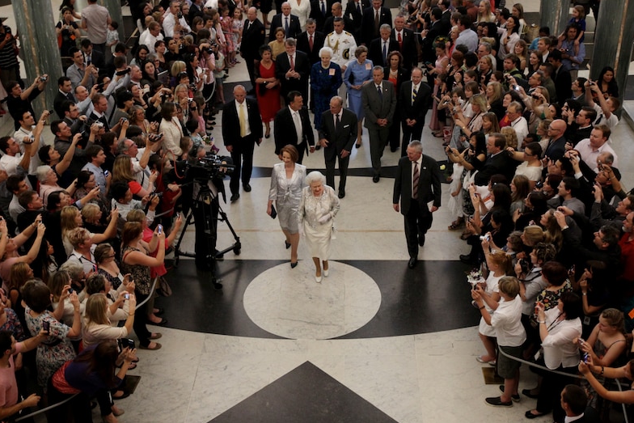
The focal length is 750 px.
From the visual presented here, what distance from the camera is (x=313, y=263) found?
9263 millimetres

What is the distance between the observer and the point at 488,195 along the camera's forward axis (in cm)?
833

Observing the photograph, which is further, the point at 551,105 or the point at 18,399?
the point at 551,105

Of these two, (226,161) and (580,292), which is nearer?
(580,292)

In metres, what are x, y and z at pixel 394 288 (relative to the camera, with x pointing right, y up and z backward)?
(0.89, -0.89, -8.72)

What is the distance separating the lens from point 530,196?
7395 millimetres

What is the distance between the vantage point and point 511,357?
6.67m

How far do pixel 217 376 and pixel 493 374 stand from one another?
269 cm

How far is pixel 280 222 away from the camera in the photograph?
8970mm

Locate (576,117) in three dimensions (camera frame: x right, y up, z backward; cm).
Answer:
(305, 110, -884)

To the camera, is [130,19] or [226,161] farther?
[130,19]

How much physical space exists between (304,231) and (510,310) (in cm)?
283

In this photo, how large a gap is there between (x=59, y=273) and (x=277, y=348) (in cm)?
243

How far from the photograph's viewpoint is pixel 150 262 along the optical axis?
729 centimetres

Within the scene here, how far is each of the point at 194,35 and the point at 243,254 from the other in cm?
582

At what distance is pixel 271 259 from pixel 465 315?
2.52 metres

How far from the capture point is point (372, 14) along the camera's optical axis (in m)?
14.1

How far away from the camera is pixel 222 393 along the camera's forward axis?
7.21 meters

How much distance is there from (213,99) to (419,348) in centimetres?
768

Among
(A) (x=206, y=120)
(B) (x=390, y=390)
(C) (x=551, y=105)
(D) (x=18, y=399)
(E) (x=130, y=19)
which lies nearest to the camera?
(D) (x=18, y=399)

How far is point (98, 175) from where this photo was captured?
8390 mm

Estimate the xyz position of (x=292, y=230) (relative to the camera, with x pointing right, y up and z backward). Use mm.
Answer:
(-293, -231, -8971)

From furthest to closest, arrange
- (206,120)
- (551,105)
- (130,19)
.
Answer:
1. (130,19)
2. (206,120)
3. (551,105)
